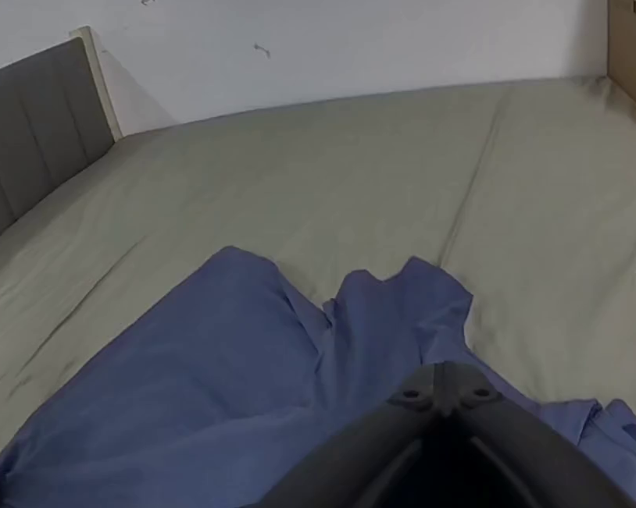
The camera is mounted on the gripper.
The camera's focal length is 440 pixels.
The additional distance from the camera to the surface at (176, 2), beyond the surface at (622, 252), is 27.4 inches.
From where the picture was taken, the surface at (623, 354) is about 12.3 inches away.
The surface at (434, 311) lies at roughly 16.2 inches from the camera.
Along the camera's viewing axis, the surface at (63, 252) is 29.6 inches out.
The camera sees the surface at (202, 16) at a depth of 43.6 inches.
In camera coordinates, the surface at (118, 192) has a depth of 36.8 inches.
